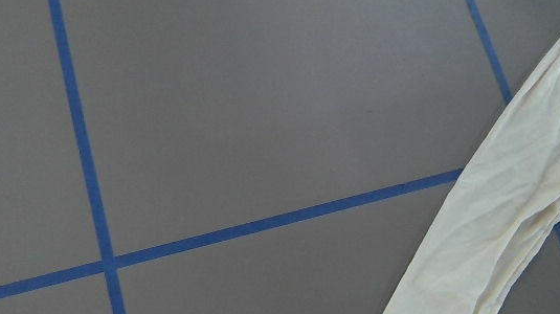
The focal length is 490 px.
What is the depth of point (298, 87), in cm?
45.5
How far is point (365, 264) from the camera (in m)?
0.42
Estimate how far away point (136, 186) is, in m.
0.41
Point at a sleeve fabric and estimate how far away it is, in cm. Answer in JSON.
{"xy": [547, 147], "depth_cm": 46.6}
